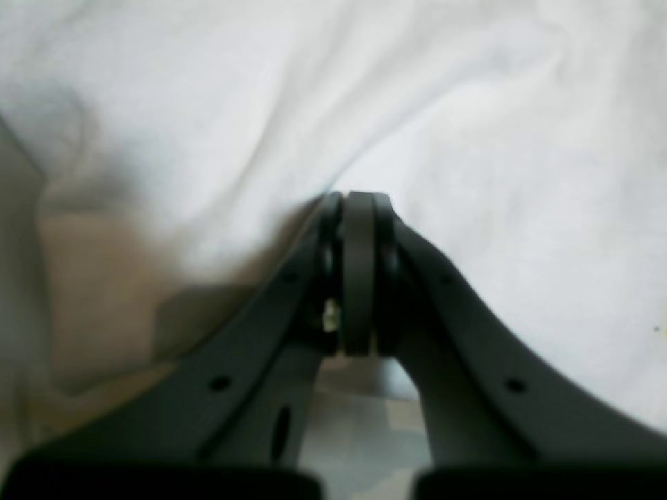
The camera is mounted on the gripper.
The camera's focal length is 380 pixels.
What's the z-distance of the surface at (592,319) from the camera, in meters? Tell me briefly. Estimated at 0.128 m.
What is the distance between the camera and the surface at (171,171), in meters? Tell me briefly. 0.122 m, roughly.
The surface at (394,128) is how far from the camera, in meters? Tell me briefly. 0.128 m or so.
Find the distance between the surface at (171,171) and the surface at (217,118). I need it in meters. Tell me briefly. 0.022 m
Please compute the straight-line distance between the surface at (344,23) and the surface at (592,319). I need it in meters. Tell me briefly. Approximately 0.133 m.
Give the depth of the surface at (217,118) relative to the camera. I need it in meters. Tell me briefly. 0.124 m.
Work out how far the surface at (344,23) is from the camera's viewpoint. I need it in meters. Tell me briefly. Somewhere near 0.125 m.
